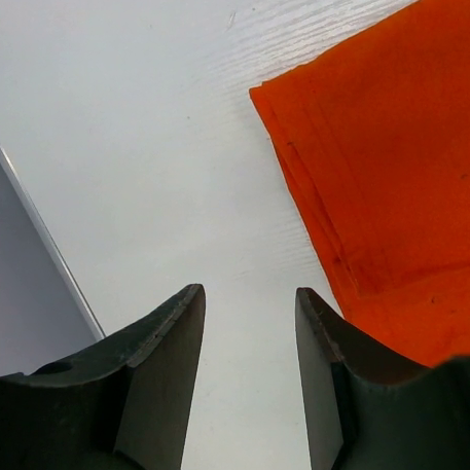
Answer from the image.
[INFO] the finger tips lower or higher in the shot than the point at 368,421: higher
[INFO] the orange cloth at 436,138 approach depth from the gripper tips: 8.7cm
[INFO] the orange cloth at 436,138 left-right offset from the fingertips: right by 9.1cm
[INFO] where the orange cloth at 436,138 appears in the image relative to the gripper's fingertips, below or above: above
